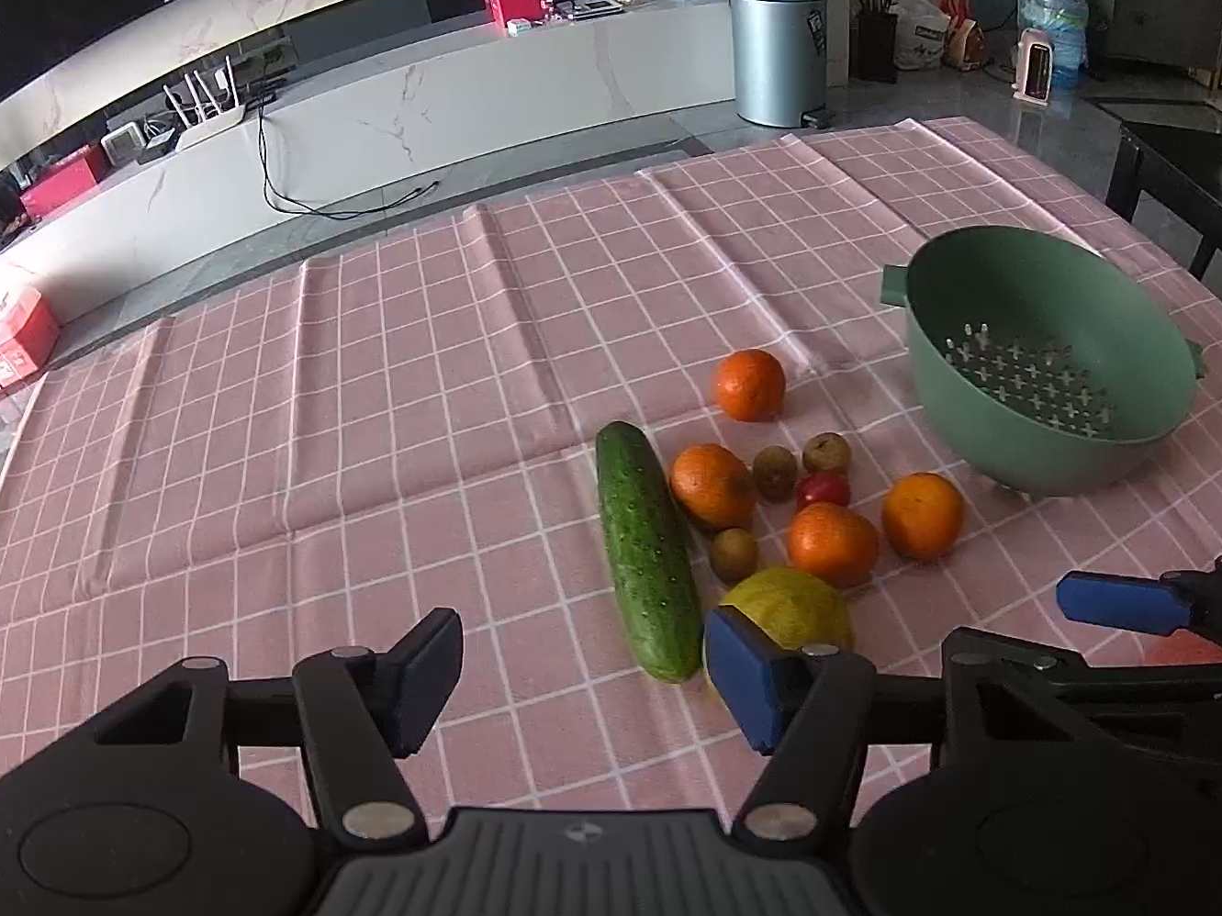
Q1. would the pink checked cloth at (351, 444) travel farther from the camera or closer to it on its way to the green cucumber?
A1. Closer.

Q2. Which way does the small orange at (749, 386) have to go in the picture to reach the green cucumber? Up or down?
A2. Down.

Q3. With the small orange at (749, 386) as the goal, is the required motion of the pink checked cloth at (351, 444) to the left or to the right in the image?
A3. Right.

